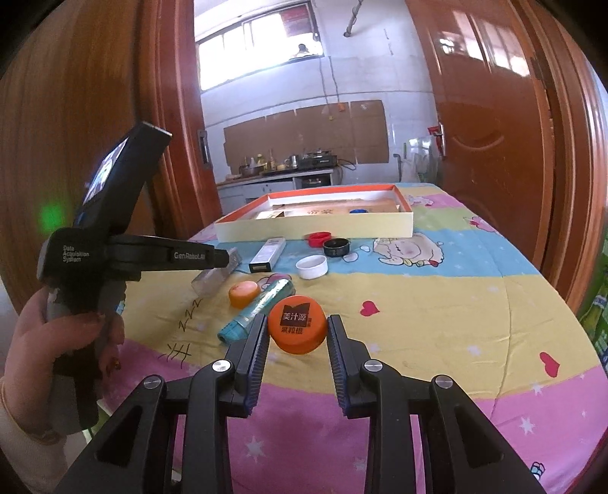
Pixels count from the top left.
true distance the spot at column 266, row 166 to the spot at column 266, row 111: 638 mm.
true distance the spot at column 166, row 115 to the spot at column 371, row 403: 536 mm.
true distance the spot at column 392, row 76 to the spot at column 203, row 300: 2545 mm.
range to the spot at column 266, row 166: 2326 mm.
